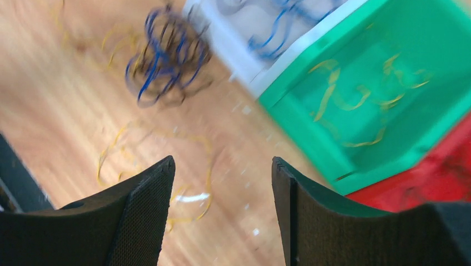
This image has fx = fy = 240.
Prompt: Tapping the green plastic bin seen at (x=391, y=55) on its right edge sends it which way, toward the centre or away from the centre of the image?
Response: Toward the centre

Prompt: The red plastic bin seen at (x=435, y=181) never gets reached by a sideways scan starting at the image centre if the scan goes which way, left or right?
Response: Left

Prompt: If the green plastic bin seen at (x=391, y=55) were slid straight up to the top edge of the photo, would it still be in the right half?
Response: Yes

